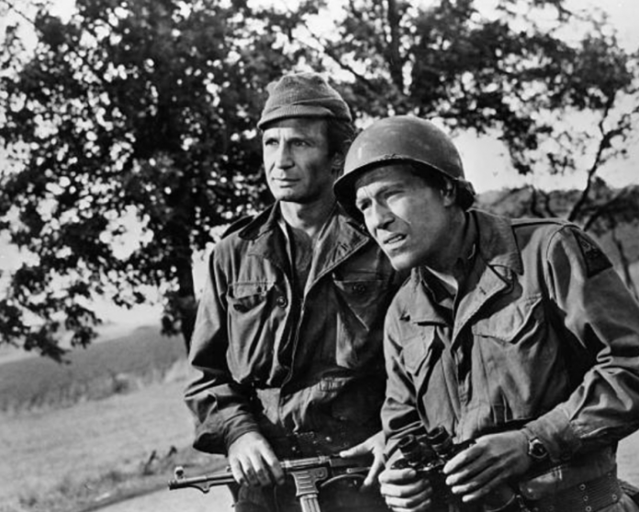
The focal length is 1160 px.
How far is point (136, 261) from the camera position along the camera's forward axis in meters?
8.38

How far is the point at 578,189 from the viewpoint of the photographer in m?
9.10

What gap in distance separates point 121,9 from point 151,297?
2112 millimetres

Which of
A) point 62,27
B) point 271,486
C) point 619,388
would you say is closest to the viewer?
point 619,388

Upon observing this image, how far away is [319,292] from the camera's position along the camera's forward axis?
3831mm

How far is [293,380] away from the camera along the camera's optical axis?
381cm

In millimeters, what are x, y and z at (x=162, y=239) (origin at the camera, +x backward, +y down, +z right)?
(-8309, -122, -1131)

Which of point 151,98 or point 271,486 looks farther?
point 151,98

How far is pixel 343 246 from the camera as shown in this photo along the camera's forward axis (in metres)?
3.86

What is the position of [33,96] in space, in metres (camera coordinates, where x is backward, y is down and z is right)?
(-8.36, -1.15, -2.07)

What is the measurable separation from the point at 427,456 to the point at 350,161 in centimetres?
81

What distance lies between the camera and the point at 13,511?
336 inches

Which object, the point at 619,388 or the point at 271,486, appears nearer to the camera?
the point at 619,388

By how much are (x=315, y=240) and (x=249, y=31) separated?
507 centimetres

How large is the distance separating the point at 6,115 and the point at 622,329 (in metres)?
6.27

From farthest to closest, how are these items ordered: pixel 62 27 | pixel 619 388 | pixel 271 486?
1. pixel 62 27
2. pixel 271 486
3. pixel 619 388

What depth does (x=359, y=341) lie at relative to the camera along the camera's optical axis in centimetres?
376

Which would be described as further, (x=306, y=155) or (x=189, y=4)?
(x=189, y=4)

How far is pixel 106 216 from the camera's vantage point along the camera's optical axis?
831cm

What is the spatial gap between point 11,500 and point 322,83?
18.9 ft

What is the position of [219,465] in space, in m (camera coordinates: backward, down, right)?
(-8.96, 1.62, -0.77)

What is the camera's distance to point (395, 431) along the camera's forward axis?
3.21 meters

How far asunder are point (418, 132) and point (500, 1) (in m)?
5.78
